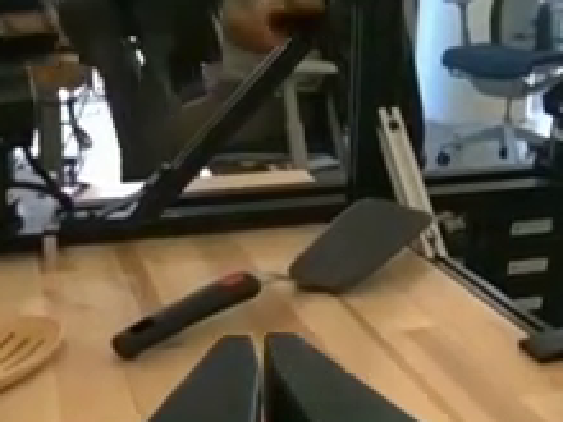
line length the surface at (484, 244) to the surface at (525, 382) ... 14 inches
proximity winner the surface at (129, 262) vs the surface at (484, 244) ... The surface at (129, 262)
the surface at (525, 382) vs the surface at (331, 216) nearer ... The surface at (525, 382)
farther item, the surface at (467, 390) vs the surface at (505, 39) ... The surface at (505, 39)
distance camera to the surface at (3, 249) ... 28 inches
